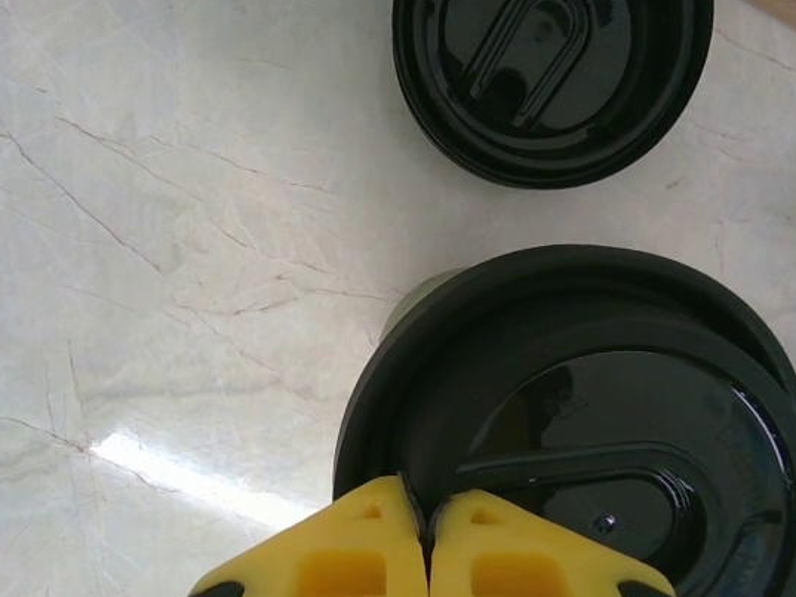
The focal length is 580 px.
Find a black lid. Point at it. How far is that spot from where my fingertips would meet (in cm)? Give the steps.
Where the fingertips would meet: at (430, 519), depth ≈ 9.3 cm
Black lid: at (550, 57), depth ≈ 17.8 cm
Forward = object depth - fingertip depth = 17.8 - 9.3 = 8.5 cm
Right of the fingertips ≈ 3.7 cm
Down from the fingertips ≈ -11.0 cm
Straight-line distance = √(forward² + right² + down²) = √(8.5² + 3.7² + (-11.0)²) = 14.4 cm
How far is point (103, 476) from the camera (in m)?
0.198
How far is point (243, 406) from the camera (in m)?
0.201
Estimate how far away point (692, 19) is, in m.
0.163
